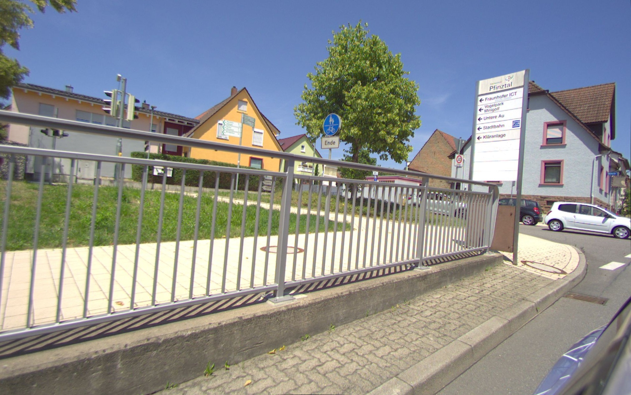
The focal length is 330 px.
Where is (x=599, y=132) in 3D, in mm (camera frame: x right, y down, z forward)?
(20617, -4216, 23293)

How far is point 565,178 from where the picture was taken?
23266 mm

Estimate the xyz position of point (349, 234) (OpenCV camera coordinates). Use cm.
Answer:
(91, 93, 782)

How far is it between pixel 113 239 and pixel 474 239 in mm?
6173

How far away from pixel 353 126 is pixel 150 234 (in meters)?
9.38

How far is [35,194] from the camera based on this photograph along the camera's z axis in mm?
6549

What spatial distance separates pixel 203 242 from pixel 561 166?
27304 millimetres

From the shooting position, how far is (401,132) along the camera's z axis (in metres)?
14.5

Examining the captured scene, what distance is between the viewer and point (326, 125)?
9.35 m

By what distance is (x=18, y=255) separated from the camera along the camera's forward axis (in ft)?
13.4

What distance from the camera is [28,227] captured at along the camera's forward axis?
17.2ft

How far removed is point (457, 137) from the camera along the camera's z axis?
53.4 feet

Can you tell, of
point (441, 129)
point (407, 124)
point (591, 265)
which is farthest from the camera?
point (441, 129)

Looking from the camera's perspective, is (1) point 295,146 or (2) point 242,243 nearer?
(2) point 242,243

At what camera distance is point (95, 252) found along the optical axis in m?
4.45

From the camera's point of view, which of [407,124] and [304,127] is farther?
[304,127]

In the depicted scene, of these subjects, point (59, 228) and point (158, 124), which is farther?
point (158, 124)

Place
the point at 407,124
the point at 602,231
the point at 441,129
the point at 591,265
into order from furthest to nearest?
the point at 441,129
the point at 602,231
the point at 407,124
the point at 591,265

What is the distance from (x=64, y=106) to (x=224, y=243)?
27.6 meters

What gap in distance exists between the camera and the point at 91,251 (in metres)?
4.59

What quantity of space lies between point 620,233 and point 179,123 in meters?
31.7

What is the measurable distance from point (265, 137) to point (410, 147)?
2104 centimetres

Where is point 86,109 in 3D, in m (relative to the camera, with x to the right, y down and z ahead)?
(-18.14, -6.50, 26.29)
